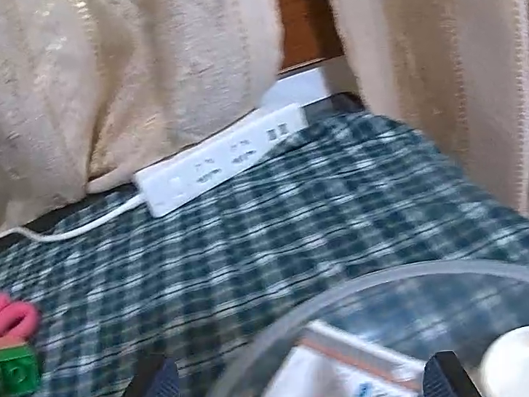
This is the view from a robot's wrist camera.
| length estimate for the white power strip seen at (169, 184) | 18.8 centimetres |
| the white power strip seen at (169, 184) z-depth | 42.2 centimetres |
